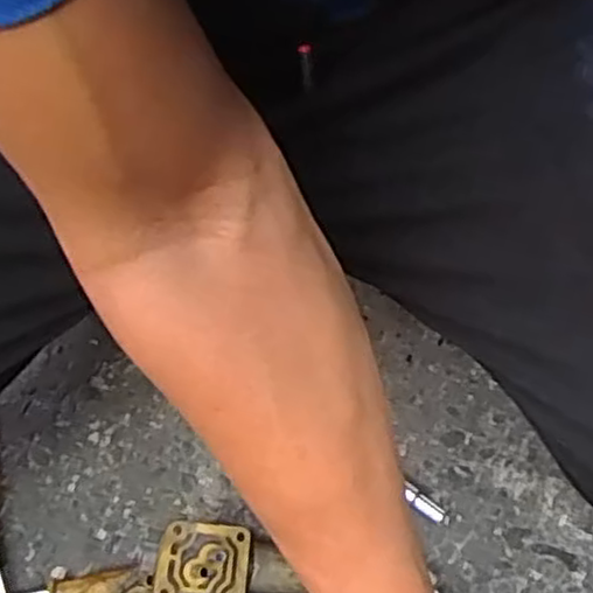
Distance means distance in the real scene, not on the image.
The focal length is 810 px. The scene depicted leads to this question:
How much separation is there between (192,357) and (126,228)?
2.12 inches

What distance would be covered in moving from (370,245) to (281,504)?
0.143 m

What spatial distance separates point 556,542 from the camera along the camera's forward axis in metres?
0.625

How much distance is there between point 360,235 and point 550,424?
0.449 feet

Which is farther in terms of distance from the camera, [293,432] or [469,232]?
[469,232]

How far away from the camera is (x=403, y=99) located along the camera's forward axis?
0.398 metres

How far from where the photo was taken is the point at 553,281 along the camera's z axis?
1.253 feet

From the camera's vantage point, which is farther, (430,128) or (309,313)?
(430,128)

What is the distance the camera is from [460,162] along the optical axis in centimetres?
39.3

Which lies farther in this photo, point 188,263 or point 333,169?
point 333,169

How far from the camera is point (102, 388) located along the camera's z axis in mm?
675

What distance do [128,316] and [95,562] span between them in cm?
40.4

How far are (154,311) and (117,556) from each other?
1.322 ft

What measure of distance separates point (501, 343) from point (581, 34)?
14.9cm

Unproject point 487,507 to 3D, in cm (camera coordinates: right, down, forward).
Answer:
(15.1, 16.7, 63.5)

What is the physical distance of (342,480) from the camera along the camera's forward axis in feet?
1.072

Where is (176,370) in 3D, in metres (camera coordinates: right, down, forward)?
(-0.045, 0.028, 0.303)

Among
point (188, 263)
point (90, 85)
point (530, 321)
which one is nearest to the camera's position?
point (90, 85)

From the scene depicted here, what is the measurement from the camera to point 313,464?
0.321 metres

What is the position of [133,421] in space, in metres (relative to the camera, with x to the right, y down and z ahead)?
(-0.135, 0.104, 0.665)

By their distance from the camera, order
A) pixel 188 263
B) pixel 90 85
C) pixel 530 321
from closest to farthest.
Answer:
1. pixel 90 85
2. pixel 188 263
3. pixel 530 321

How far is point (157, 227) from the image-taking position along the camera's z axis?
0.290 m

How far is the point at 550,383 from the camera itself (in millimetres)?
390
